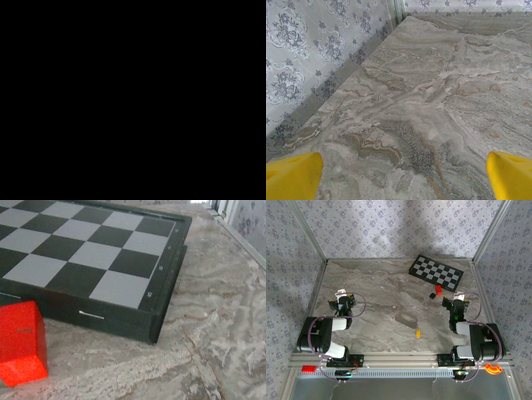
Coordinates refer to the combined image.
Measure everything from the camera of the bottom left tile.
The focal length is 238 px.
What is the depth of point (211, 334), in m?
0.23
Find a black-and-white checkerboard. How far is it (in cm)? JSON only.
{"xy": [75, 246], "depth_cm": 24.0}
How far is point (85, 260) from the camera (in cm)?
22.5
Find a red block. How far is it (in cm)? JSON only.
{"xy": [19, 342], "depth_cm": 17.0}
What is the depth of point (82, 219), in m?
0.28
